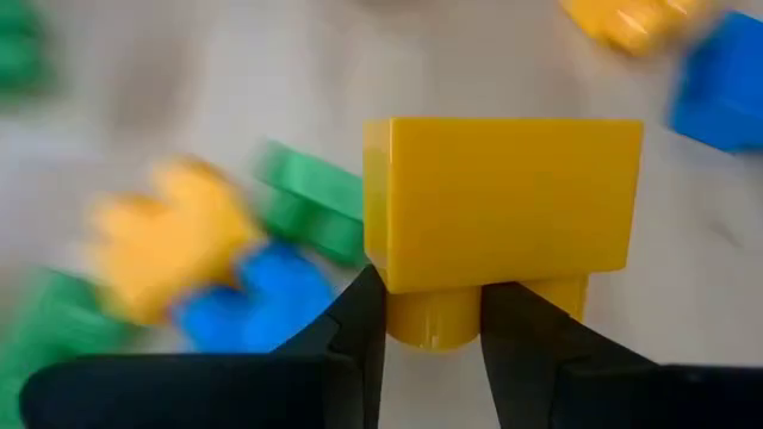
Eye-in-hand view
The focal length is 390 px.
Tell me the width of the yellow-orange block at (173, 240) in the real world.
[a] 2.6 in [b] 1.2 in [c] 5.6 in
[a]
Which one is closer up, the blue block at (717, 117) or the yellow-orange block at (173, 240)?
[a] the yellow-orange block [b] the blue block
[a]
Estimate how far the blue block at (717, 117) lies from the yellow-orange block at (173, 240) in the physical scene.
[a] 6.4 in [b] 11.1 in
[b]
